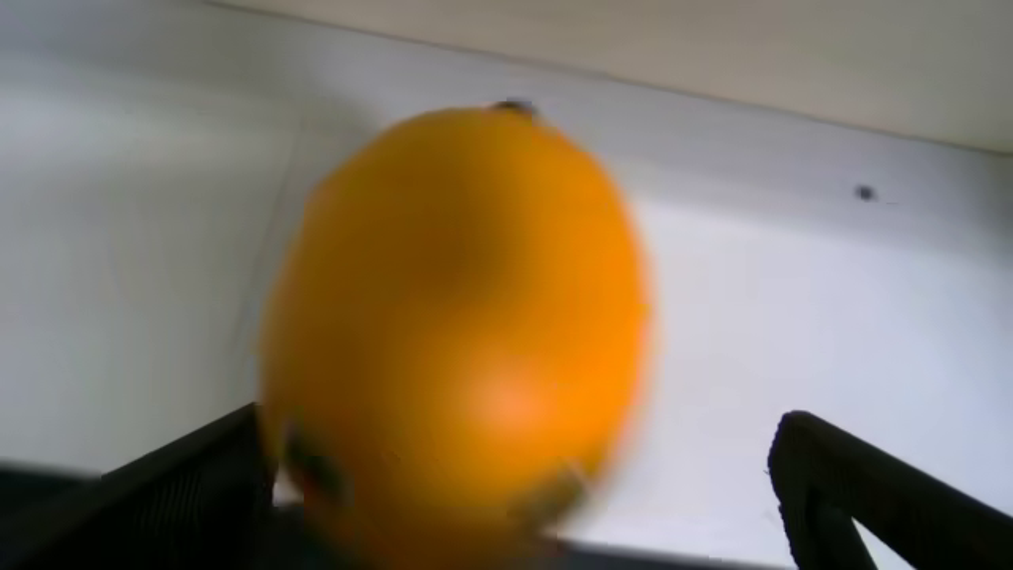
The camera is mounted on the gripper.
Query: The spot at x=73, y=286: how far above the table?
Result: Relative to the table, the height of the spot at x=73, y=286 is 0.0 centimetres.
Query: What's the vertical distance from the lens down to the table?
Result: The camera is 18.3 centimetres above the table.
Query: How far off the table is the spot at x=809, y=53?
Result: The spot at x=809, y=53 is 3.5 centimetres above the table.
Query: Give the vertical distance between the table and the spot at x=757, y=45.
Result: Measured up from the table, the spot at x=757, y=45 is at 3.4 centimetres.
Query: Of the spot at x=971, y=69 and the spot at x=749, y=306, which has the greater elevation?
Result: The one that's higher is the spot at x=971, y=69.
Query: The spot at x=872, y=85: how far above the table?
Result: The spot at x=872, y=85 is 2.7 centimetres above the table.
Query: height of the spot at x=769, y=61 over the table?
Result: The spot at x=769, y=61 is 2.8 centimetres above the table.
